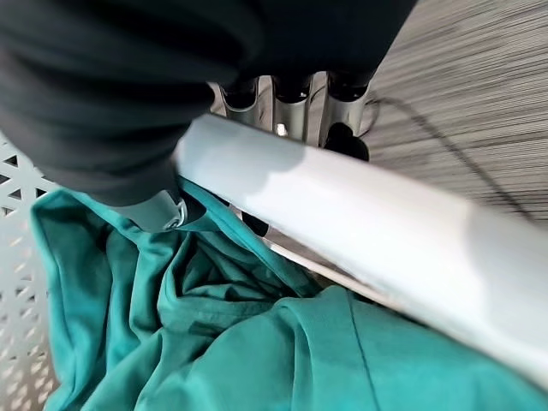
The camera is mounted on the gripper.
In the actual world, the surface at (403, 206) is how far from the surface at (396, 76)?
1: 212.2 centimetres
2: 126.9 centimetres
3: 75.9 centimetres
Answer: 3: 75.9 centimetres
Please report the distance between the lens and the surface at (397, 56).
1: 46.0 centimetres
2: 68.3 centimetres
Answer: 2: 68.3 centimetres
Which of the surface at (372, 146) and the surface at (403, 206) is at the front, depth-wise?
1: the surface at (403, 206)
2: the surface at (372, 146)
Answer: 1: the surface at (403, 206)
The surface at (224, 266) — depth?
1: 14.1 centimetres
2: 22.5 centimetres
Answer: 1: 14.1 centimetres
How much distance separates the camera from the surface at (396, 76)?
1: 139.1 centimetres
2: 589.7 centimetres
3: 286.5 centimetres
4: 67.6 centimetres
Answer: 4: 67.6 centimetres
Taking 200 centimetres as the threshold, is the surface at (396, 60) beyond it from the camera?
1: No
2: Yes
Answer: 1: No
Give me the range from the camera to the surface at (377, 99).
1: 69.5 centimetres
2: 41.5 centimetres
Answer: 1: 69.5 centimetres
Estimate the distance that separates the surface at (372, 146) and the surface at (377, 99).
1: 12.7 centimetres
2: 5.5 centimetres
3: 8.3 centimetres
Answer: 1: 12.7 centimetres
